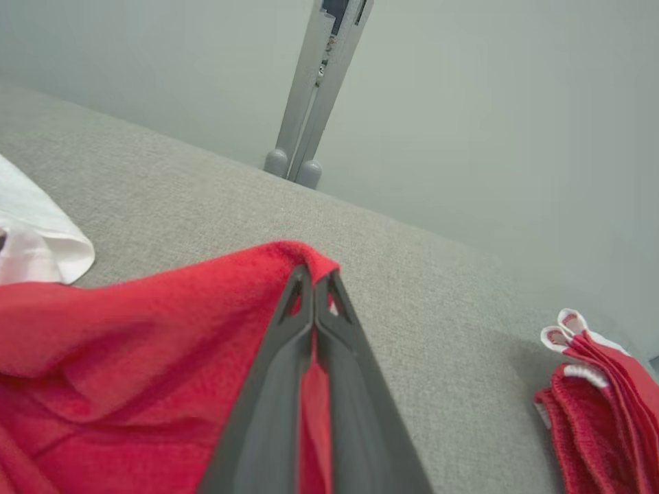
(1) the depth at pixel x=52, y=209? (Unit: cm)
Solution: about 18.7 centimetres
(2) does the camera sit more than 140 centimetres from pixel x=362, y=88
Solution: nope
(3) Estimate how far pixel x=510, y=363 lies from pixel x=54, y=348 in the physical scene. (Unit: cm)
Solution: about 29.6 centimetres
